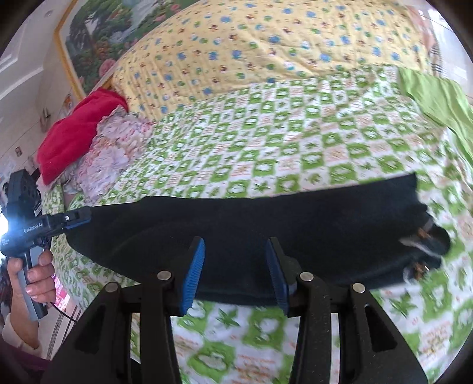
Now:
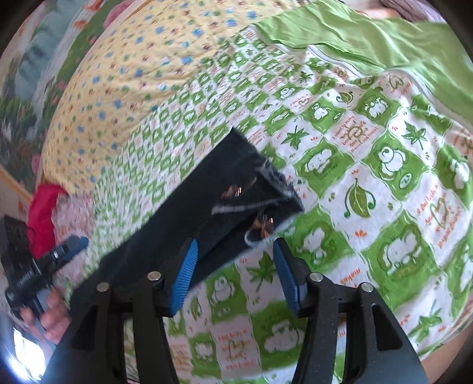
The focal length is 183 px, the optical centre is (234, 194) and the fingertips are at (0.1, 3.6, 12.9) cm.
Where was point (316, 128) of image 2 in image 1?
[449, 209]
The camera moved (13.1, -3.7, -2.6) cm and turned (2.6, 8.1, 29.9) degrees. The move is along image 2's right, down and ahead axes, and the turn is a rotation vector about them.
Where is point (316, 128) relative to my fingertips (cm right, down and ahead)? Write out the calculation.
In image 1: (449, 209)
Lens distortion: too large to triangulate
Depth ≈ 15.1 cm
Right of the camera ≈ 7.7 cm
Down from the camera ≈ -6.2 cm
Offset = (right, down, depth) - fingertips = (7.7, -6.2, 15.1) - (0.1, 3.6, 12.9) = (7.6, -9.8, 2.2) cm
Would the fingertips close on that exact spot? no
